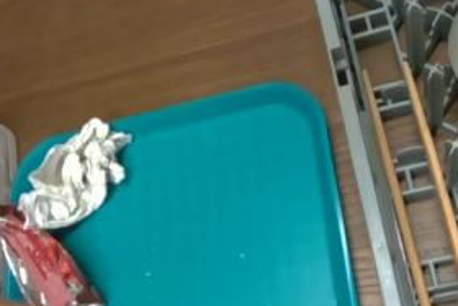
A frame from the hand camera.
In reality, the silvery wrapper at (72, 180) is 6.7 cm wide.
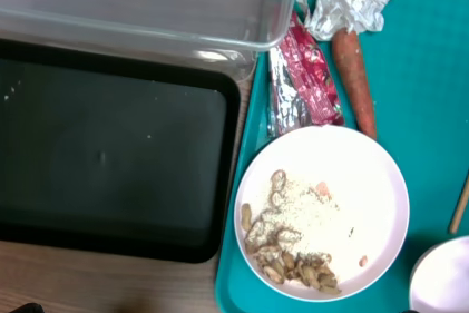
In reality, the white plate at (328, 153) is 18.6 cm wide.
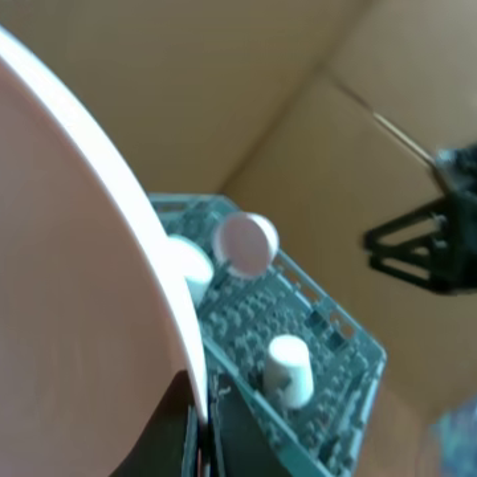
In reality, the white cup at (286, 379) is 6.7 cm wide.
